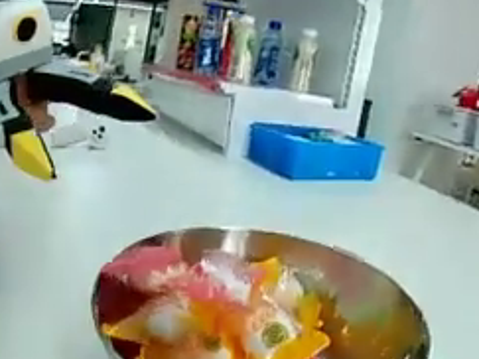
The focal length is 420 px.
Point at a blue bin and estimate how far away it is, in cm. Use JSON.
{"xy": [280, 148], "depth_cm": 88.3}
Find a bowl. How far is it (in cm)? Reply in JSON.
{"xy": [373, 322], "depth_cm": 28.5}
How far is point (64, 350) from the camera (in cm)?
27.0
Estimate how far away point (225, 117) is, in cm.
96.3
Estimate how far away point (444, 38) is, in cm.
282.8
